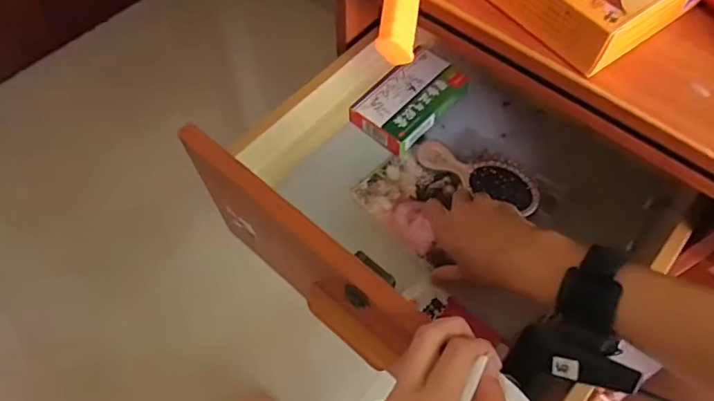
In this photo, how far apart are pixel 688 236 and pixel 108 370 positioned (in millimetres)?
1292

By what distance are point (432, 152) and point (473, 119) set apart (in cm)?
7.7

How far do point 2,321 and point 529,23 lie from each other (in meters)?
1.223

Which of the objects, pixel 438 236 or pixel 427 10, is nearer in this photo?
pixel 427 10

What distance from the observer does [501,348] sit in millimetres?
461

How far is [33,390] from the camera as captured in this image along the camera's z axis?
1.136 meters

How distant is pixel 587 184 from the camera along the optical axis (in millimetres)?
571

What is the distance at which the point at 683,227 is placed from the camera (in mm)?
420

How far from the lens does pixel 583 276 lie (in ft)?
1.073

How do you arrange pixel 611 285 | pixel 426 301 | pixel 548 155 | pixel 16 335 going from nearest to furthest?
1. pixel 611 285
2. pixel 426 301
3. pixel 548 155
4. pixel 16 335

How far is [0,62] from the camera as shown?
4.368 feet

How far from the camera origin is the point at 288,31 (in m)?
1.642

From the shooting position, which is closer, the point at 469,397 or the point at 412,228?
the point at 469,397

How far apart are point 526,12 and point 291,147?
24.7 centimetres

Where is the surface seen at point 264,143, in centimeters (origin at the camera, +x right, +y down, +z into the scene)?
(-8.4, -5.2, 46.4)

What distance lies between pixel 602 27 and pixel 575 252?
151 mm

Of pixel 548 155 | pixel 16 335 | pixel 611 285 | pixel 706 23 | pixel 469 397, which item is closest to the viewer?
pixel 469 397

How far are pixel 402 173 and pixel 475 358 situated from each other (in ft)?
0.918

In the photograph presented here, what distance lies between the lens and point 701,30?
1.216ft

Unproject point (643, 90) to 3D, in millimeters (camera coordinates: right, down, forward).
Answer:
(192, -73, 340)

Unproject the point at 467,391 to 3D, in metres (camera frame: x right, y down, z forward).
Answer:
(0.064, 0.110, 0.293)

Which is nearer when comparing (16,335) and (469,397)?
(469,397)

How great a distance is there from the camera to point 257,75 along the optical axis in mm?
1698
